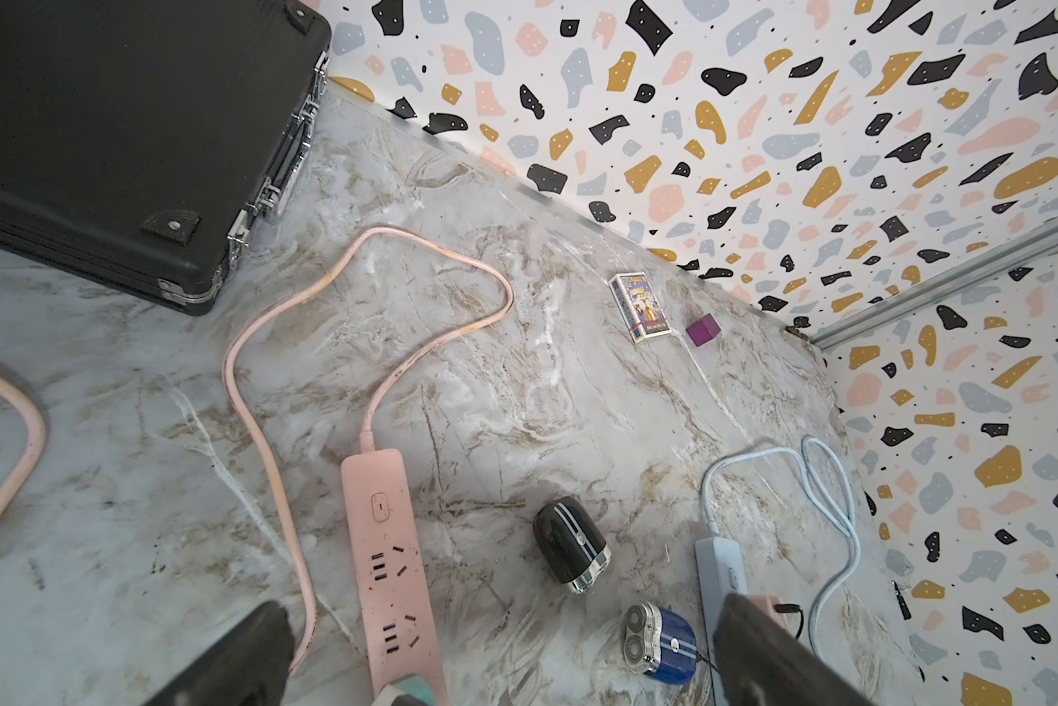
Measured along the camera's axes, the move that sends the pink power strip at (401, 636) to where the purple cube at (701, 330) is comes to 34.7cm to the right, 21.8cm up and 32.8cm forward.
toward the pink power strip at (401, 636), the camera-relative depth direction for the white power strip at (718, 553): closer
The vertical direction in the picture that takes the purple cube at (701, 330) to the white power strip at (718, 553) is down.
